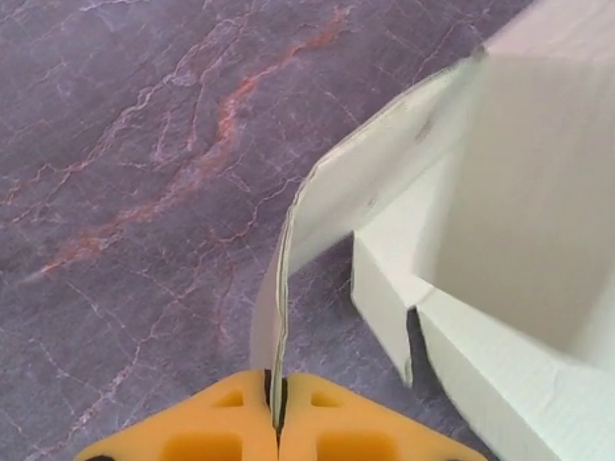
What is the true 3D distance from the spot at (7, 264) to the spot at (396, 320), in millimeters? That's roughly 142 millimeters.
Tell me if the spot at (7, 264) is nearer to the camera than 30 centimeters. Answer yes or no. Yes
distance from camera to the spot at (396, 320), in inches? 7.3 inches or so.
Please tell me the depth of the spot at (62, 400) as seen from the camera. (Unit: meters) Depth: 0.174 meters.
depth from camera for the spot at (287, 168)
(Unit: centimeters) About 21.2 centimeters from the camera.
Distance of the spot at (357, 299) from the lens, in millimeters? About 199 millimeters.
